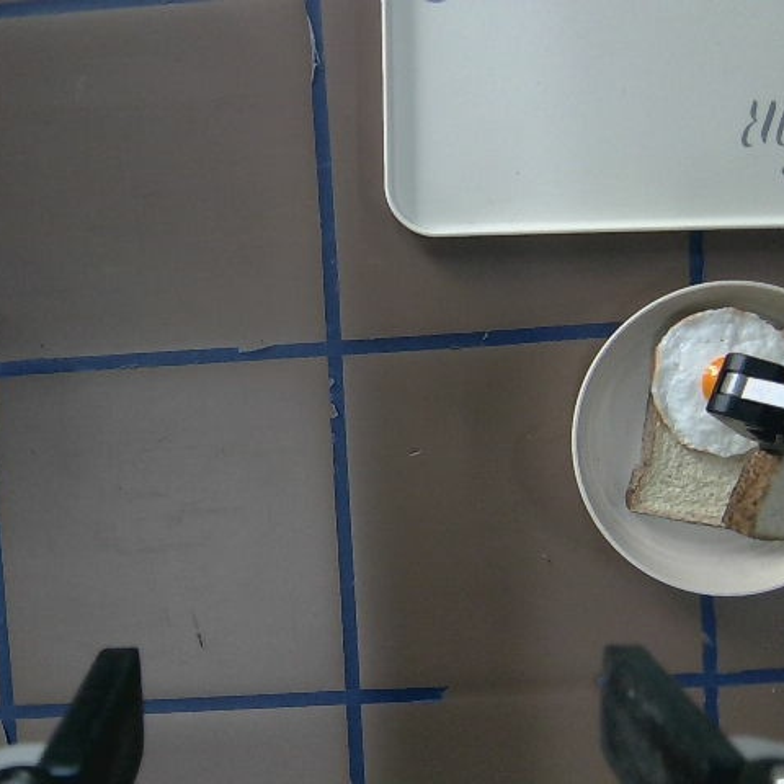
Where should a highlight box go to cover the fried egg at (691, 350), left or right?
right
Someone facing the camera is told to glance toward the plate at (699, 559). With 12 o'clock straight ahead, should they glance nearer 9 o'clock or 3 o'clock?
9 o'clock
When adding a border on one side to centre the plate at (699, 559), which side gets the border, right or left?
right
